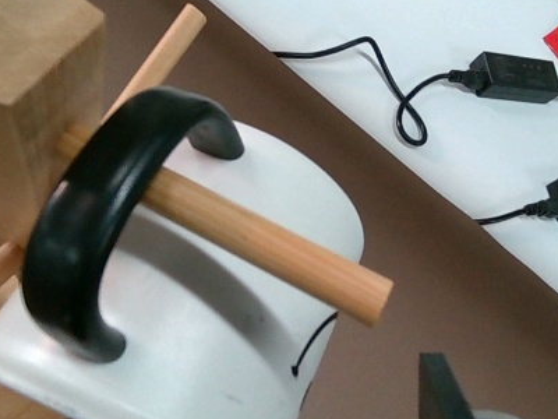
(1) Give an estimate of the distance between the cup near (183, 319) and pixel (370, 293). Use a full sentence.
Solution: As the crow flies, the cup near (183, 319) to pixel (370, 293) is 5.0 centimeters.
(2) Measure how much further back pixel (117, 62) is relative to the cup near (183, 319). Use a full sentence.
Solution: The difference in camera distance, pixel (117, 62) minus the cup near (183, 319), is 34.2 centimeters.
(3) Depth reading at pixel (39, 106)? Use a full sentence.
Solution: The distance from the camera to pixel (39, 106) is 9.9 centimeters.
